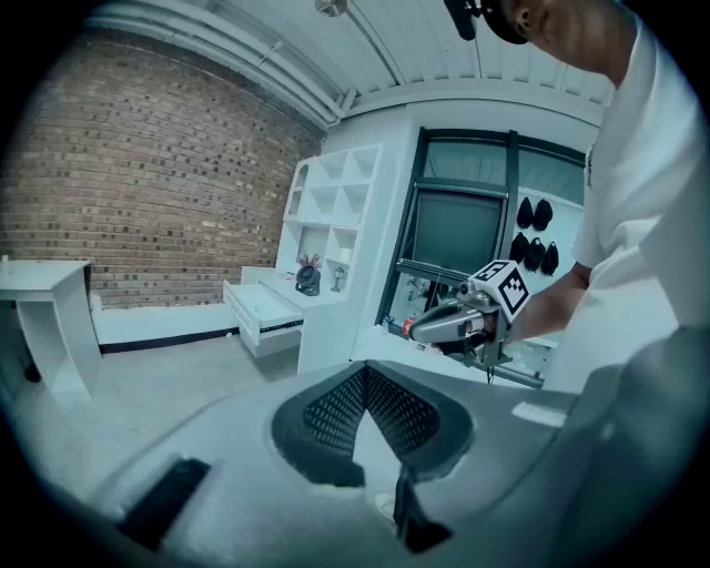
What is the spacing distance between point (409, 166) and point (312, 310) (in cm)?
157.0

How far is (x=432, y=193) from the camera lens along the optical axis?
145.2 centimetres

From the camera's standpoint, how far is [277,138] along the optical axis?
1319 mm

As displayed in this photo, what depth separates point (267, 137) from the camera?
4.066ft

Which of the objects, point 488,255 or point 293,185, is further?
point 293,185

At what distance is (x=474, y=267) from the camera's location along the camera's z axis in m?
1.33

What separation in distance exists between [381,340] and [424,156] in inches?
78.67

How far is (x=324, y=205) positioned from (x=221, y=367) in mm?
1785

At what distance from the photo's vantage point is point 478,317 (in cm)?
21.8

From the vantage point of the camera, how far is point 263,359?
133.3 centimetres

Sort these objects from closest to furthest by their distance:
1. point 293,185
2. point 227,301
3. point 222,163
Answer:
point 227,301 → point 222,163 → point 293,185

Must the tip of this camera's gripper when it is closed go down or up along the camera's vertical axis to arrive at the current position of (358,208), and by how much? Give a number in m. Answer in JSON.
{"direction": "up", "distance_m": 0.706}

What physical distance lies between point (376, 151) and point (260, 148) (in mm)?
1157

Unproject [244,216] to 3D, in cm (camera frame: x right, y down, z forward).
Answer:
(-110.4, -63.4, 137.5)

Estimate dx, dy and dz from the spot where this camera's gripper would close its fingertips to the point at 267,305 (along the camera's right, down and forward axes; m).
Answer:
(-0.621, 0.105, 0.933)

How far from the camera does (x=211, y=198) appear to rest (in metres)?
1.07

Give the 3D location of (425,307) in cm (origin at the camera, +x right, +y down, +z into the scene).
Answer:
(66.9, 25.7, 160.2)

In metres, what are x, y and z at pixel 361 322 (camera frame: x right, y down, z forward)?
(0.021, 0.356, 1.458)

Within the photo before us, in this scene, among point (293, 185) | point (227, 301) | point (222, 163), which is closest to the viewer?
point (227, 301)

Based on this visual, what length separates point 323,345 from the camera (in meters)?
1.09

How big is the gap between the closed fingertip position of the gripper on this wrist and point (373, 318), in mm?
1571

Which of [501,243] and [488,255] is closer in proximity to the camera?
[501,243]

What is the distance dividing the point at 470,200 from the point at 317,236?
1.55m

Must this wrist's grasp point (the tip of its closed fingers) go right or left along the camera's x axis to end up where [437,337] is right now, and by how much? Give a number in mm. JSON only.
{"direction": "right", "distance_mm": 110}

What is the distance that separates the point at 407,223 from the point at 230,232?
169.2 cm

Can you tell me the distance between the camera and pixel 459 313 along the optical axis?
0.24 meters

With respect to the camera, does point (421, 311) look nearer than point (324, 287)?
No
